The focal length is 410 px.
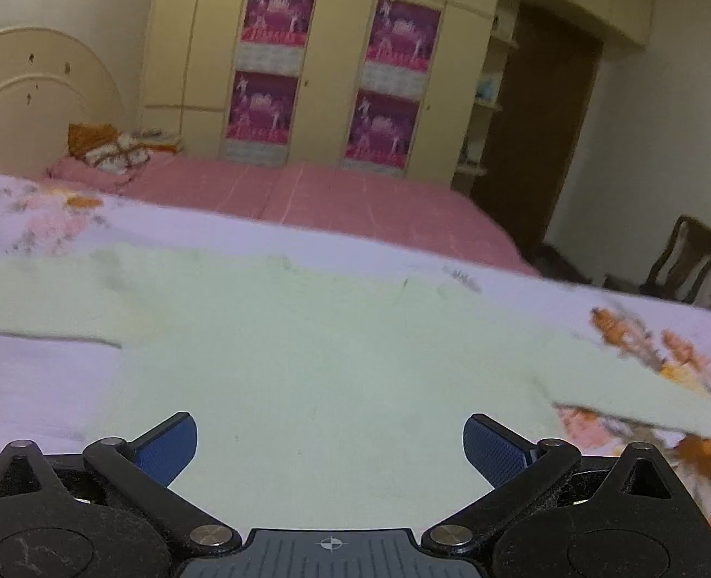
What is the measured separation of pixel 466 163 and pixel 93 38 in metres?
2.491

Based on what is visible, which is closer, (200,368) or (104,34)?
(200,368)

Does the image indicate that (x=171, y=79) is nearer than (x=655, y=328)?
No

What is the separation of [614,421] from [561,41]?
3.389 meters

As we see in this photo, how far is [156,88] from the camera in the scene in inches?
83.06

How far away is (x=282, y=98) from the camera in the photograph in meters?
2.265

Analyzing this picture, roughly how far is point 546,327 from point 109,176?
1.610m

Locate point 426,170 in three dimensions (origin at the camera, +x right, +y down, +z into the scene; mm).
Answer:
(468, -774, 2570)

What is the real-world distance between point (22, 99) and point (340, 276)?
4.730 feet

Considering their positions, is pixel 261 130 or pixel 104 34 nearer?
pixel 104 34

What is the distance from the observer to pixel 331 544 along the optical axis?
0.188 ft

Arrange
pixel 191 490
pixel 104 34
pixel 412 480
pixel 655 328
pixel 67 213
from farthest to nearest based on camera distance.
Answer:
1. pixel 104 34
2. pixel 655 328
3. pixel 67 213
4. pixel 412 480
5. pixel 191 490

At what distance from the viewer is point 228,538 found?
5.7 centimetres

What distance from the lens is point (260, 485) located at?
0.697 ft

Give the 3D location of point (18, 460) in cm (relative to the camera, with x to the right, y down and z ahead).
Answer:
(-7.9, 3.9, 6.6)

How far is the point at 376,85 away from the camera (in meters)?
2.275

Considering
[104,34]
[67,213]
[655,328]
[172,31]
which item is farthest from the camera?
[172,31]

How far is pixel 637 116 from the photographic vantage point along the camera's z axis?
2350 mm

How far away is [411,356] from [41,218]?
45.6cm

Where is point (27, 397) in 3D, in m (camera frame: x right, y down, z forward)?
(-0.220, 0.069, 0.203)

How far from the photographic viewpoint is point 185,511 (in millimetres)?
64

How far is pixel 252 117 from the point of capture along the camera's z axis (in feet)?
7.553

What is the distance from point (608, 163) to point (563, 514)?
3.500 meters
